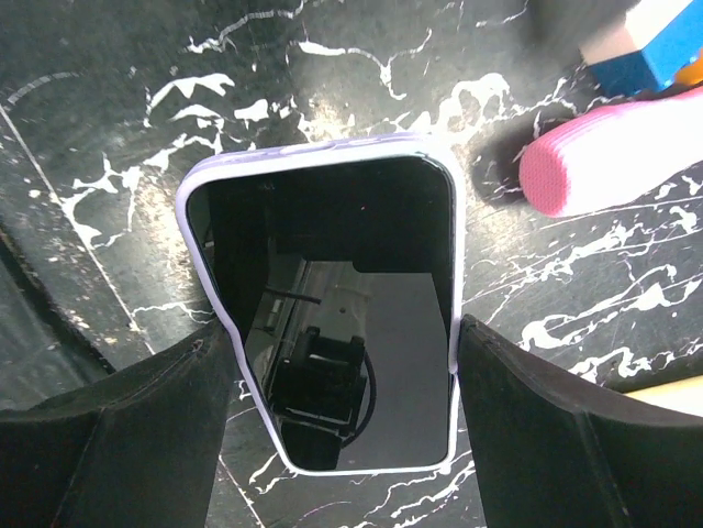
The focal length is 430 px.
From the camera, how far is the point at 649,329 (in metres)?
0.255

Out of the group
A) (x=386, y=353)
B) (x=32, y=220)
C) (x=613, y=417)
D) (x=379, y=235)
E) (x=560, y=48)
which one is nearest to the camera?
(x=613, y=417)

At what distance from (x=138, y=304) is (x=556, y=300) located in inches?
8.33

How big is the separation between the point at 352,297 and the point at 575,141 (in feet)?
0.391

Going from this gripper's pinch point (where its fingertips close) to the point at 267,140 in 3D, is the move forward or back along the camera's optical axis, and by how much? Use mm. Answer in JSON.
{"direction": "forward", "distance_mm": 37}

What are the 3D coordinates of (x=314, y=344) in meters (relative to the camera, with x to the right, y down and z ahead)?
(-0.013, 0.026, 0.145)

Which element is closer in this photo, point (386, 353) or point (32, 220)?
point (386, 353)

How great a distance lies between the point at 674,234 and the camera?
24.5cm

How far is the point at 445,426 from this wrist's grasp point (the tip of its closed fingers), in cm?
6.0

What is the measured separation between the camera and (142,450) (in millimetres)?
78

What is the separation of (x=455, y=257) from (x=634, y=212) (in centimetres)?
17.4

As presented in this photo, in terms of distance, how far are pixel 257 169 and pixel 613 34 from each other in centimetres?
17.8

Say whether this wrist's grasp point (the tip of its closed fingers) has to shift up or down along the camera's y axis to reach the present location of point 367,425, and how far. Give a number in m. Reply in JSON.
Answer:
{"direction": "down", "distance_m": 0.042}

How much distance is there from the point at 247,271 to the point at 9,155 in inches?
4.82

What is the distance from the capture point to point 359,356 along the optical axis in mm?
148

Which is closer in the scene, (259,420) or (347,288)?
(347,288)

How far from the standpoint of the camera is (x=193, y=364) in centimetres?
10.3

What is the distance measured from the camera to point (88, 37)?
6.44 inches

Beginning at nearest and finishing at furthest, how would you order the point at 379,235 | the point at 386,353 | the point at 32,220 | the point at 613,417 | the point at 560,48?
the point at 613,417 < the point at 379,235 < the point at 386,353 < the point at 32,220 < the point at 560,48

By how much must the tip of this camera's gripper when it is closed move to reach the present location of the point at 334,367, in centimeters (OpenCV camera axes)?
(-0.5, 1.5, 0.2)

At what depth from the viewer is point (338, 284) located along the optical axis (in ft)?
0.433

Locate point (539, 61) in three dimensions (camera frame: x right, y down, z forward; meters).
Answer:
(0.090, -0.099, 0.205)

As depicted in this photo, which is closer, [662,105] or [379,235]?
[379,235]

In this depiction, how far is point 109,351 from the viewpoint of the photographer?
0.196m

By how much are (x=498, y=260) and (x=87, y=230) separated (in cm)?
19.1

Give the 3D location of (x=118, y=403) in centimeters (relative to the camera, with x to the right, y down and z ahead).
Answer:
(-4.1, 2.3, 7.4)

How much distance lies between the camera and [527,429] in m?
0.087
